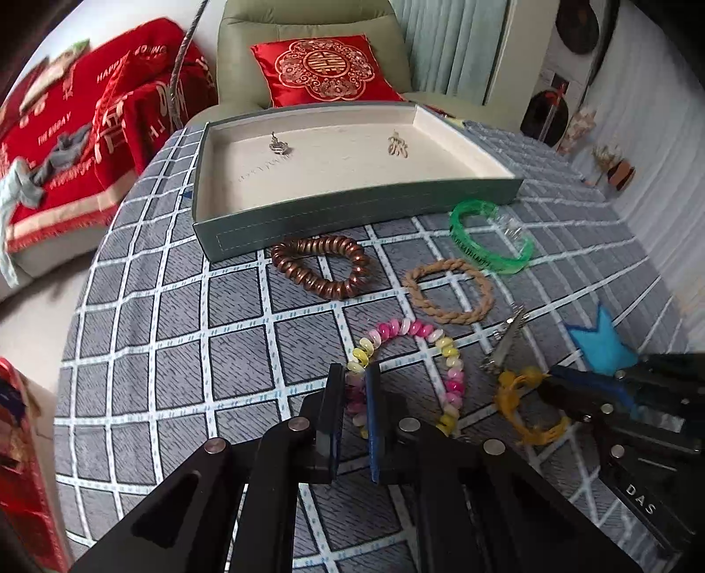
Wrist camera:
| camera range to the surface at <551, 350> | 15.0 centimeters. |
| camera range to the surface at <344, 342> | 14.4 centimeters. |
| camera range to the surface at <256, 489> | 5.1 centimeters. |
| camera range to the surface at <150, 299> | 14.7 centimeters. |
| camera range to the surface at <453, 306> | 16.3 centimeters. |
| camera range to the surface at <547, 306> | 17.2 centimeters. |
